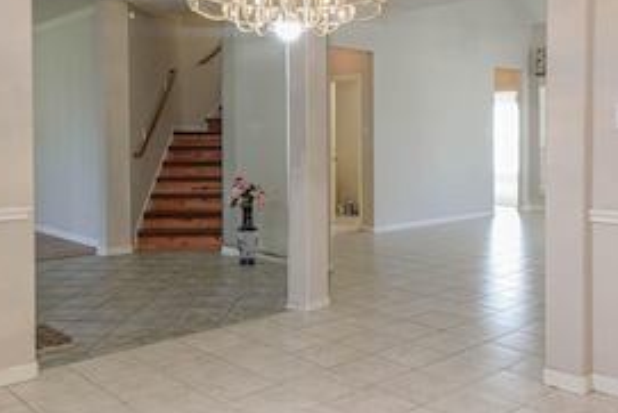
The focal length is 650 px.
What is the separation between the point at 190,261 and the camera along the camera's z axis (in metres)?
6.83

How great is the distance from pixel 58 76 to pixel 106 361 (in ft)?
17.8

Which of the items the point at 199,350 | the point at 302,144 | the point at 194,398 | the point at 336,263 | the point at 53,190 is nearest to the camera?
the point at 194,398

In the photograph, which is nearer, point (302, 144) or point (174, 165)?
point (302, 144)

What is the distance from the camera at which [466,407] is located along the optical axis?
10.2ft

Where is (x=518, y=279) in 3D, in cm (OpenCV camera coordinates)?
(187, 63, 573)

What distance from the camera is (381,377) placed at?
3489mm

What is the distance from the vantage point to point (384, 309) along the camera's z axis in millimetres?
4838

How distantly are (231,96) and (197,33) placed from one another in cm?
289

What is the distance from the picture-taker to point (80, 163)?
7801 mm

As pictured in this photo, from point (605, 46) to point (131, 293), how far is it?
13.2 ft

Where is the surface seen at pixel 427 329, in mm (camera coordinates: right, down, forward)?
(791, 800, 4322)

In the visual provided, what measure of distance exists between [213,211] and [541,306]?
14.4ft

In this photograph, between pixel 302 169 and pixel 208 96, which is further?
pixel 208 96

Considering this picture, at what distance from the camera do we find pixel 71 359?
3828 millimetres

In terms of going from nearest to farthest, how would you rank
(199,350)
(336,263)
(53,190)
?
(199,350)
(336,263)
(53,190)

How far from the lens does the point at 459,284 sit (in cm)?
560

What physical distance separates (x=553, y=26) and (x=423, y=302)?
2479 millimetres

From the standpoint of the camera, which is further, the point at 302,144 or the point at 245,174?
the point at 245,174

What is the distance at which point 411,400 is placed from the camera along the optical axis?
10.4 feet

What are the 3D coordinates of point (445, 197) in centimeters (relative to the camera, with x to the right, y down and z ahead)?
(202, -15, 946)

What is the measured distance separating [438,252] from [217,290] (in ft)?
8.90

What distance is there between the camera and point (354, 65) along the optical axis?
8518 mm
